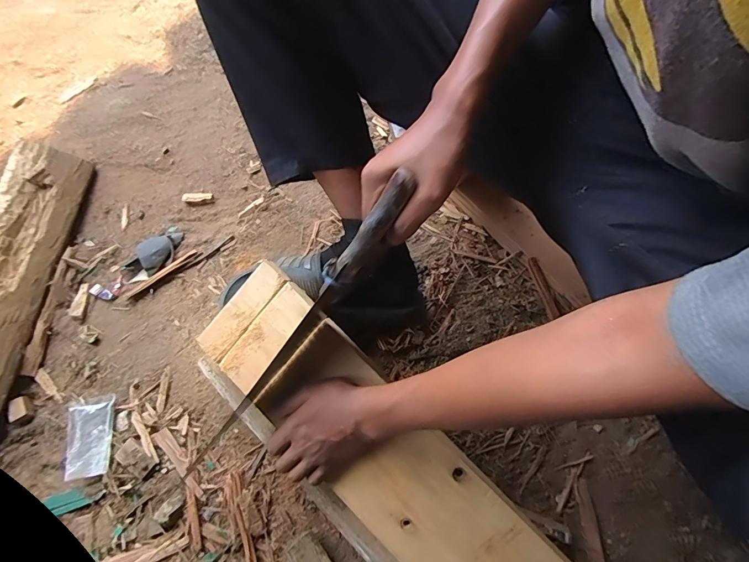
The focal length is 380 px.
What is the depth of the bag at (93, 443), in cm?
51.7
